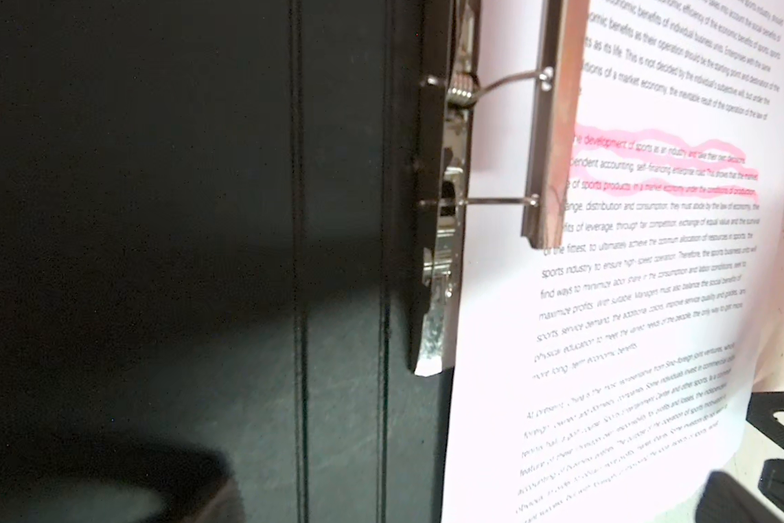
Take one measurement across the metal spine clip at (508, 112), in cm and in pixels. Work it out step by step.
Real size: about 3.6 cm
Opposite edges: (418, 102), (575, 120)
Size in the image = sqrt((575 - 418)^2 + (120 - 102)^2) = 158 px
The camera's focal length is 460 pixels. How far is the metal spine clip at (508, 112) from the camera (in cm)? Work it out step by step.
Depth = focal length * real size / size in the image = 460 * 3.6 / 158 = 10.5 cm
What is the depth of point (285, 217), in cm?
9.4
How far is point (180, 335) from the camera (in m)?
0.09
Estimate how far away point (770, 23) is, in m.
0.20
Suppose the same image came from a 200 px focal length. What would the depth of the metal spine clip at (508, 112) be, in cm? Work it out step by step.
Depth = focal length * real size / size in the image = 200 * 3.6 / 158 = 4.6 cm
